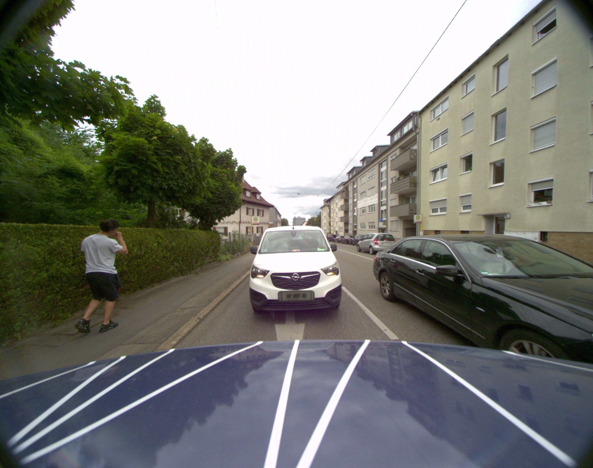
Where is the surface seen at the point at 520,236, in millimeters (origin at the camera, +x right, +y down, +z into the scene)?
(12513, 5, 11717)

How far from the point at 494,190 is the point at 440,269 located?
43.0 ft

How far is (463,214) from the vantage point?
15641 mm

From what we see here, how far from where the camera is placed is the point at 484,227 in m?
14.0

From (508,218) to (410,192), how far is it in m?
11.6

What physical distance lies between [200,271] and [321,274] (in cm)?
687

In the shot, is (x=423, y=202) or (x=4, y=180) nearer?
(x=4, y=180)

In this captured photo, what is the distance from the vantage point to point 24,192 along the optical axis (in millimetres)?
6647

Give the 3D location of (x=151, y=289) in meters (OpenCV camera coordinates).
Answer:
(-3.97, 1.44, 5.66)

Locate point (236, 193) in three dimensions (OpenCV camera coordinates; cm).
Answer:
(-297, -205, 1009)

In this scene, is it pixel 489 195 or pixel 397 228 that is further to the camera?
pixel 397 228

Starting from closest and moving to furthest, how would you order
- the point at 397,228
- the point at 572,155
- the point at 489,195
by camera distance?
the point at 572,155 → the point at 489,195 → the point at 397,228

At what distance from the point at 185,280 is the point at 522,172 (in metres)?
17.8

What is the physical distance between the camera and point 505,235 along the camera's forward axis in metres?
12.5

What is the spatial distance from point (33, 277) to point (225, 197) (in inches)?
273

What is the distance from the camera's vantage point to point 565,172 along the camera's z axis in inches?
387

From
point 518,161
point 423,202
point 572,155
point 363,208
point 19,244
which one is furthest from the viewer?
point 363,208

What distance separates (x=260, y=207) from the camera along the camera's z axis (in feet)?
114

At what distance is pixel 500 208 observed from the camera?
12895 mm

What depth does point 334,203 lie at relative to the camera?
6185cm

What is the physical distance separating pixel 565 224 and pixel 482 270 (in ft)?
37.0

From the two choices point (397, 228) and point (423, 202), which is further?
point (397, 228)

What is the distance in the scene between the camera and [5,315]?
2.70 metres
